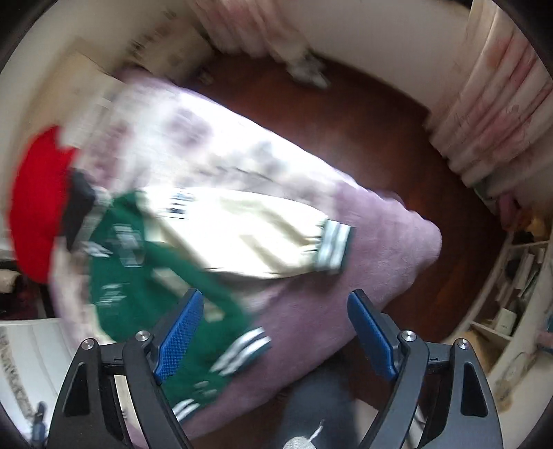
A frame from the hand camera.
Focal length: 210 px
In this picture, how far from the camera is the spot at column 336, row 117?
96.5 cm.
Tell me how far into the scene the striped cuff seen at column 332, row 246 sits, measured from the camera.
37.8 cm.
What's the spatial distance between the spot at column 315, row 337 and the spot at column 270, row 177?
36.3 cm.
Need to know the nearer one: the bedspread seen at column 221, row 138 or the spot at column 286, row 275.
The spot at column 286, row 275.
